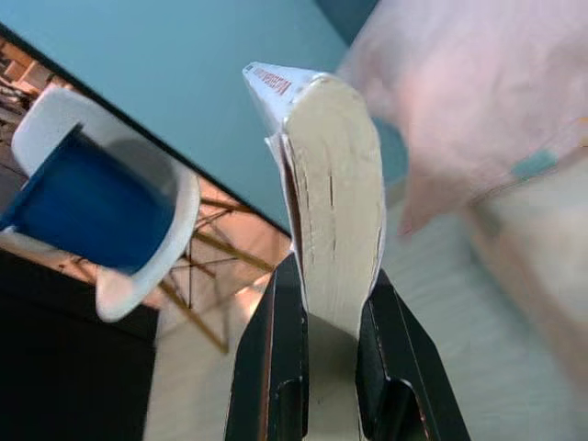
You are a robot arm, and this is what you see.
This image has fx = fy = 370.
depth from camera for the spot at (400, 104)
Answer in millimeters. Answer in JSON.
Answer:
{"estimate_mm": 405}
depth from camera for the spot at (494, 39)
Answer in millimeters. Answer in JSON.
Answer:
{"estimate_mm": 323}
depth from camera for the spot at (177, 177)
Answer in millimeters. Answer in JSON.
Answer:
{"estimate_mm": 1107}
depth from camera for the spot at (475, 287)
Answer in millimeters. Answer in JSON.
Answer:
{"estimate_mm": 887}
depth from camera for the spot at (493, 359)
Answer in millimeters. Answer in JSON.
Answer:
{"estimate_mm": 813}
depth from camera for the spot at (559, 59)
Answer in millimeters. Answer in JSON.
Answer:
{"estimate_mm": 299}
